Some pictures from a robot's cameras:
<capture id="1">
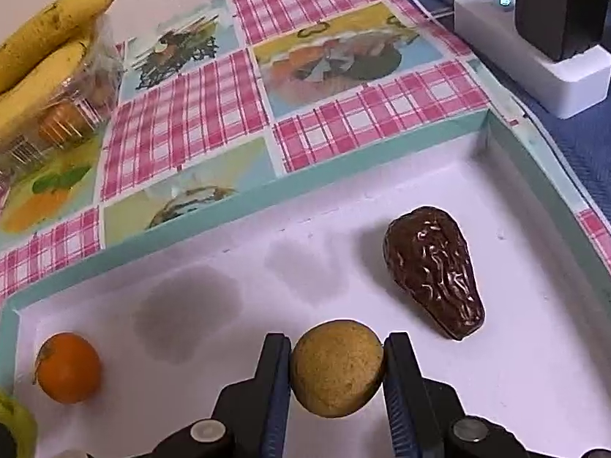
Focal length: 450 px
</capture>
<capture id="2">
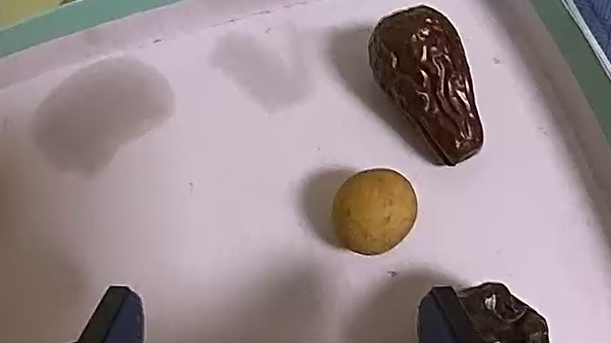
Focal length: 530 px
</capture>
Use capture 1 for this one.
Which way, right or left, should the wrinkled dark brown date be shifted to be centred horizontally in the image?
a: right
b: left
b

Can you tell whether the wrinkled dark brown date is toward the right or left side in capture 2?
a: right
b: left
a

